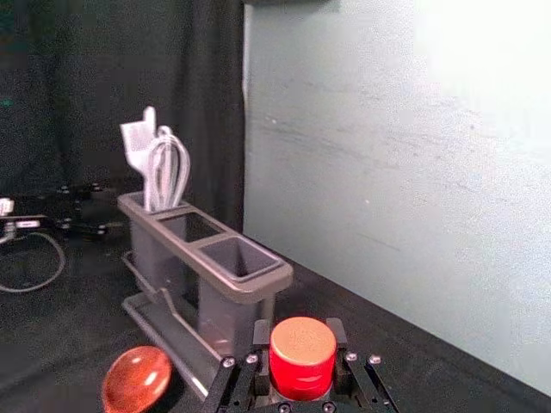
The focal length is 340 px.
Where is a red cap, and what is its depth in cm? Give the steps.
Position in the image: (301, 357)
Edge pixels: (269, 358), (336, 358)
Size in pixels = 336 - 269 = 67 px
Real size ≈ 2.5 cm
Depth = focal length · real size / size in pixels = 340 · 2.5 / 67 = 12.7 cm
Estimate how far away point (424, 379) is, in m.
0.39
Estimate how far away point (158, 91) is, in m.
0.89
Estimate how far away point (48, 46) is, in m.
0.71
